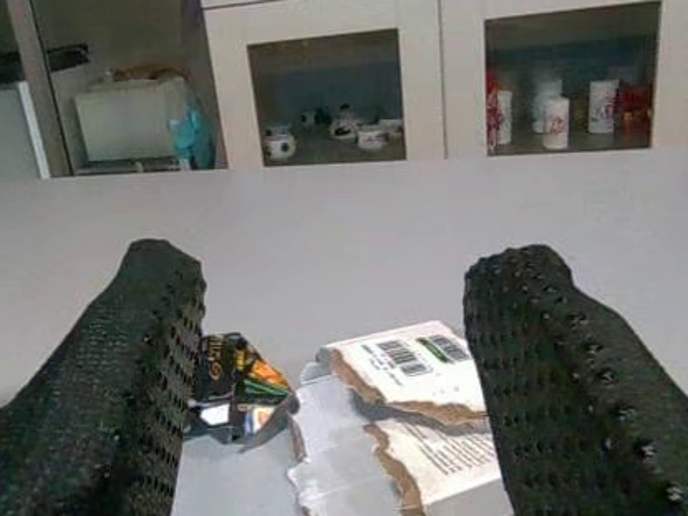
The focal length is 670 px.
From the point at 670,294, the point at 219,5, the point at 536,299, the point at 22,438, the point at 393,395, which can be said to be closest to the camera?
the point at 22,438

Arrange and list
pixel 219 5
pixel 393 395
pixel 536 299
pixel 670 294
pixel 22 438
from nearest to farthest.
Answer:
pixel 22 438 < pixel 536 299 < pixel 393 395 < pixel 670 294 < pixel 219 5

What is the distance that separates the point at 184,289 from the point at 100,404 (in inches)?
1.16

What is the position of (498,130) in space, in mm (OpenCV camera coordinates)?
(237, -199, 1047)

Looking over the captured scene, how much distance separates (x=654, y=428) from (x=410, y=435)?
18.8 cm

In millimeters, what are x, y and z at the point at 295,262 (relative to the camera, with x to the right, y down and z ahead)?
(-34, 3, 458)

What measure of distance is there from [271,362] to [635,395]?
0.938 ft

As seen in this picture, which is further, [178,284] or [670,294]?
[670,294]

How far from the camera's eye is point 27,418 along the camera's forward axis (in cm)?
6.1

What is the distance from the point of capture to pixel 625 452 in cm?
6.4

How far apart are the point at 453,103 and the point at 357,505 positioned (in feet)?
2.720

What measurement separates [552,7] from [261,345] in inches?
30.24

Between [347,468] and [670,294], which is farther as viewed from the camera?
[670,294]

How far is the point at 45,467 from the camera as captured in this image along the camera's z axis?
0.056m

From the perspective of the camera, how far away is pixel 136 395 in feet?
0.211

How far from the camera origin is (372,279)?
1.385 feet

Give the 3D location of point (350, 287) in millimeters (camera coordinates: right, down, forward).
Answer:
(3, 18, 412)

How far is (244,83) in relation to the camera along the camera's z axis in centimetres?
101.1

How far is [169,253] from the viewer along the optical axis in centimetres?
9.2

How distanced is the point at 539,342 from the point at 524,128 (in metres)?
1.021

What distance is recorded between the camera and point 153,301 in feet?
0.256

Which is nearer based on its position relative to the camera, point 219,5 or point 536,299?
point 536,299

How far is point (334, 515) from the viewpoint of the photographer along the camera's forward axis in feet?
0.798
